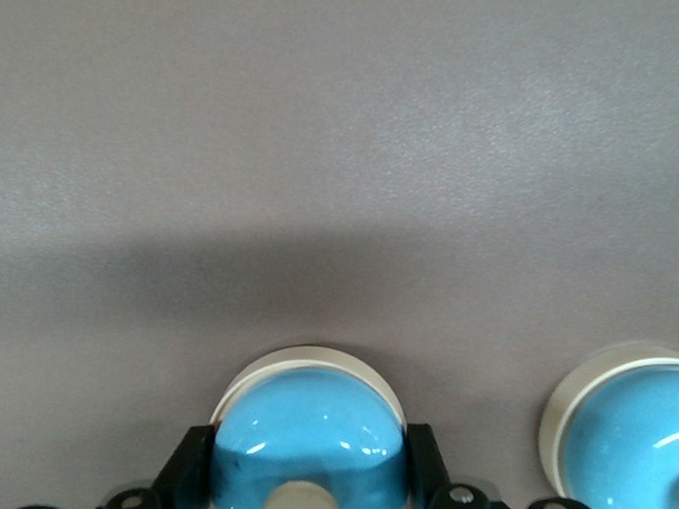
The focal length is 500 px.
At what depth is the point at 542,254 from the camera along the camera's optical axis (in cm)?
15.8

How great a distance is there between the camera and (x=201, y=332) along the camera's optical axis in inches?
6.57

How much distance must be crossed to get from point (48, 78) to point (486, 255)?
0.152m

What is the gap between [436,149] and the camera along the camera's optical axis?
0.157m

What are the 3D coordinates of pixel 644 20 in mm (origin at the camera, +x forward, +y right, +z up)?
(150, 91, 70)

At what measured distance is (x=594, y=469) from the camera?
13.4cm

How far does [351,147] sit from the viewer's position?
0.158 meters

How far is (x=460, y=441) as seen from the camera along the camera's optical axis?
165 millimetres

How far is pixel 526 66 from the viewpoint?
0.153 m

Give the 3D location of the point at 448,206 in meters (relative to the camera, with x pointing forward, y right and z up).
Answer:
(0.158, 0.035, 0.015)

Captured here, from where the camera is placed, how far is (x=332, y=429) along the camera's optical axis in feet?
0.413

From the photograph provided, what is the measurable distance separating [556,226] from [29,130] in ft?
0.567

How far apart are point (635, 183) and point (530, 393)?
0.242 ft

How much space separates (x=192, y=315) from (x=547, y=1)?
148 millimetres

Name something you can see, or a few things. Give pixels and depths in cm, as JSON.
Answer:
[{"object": "gripped bell", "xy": [306, 451], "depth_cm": 12.3}]
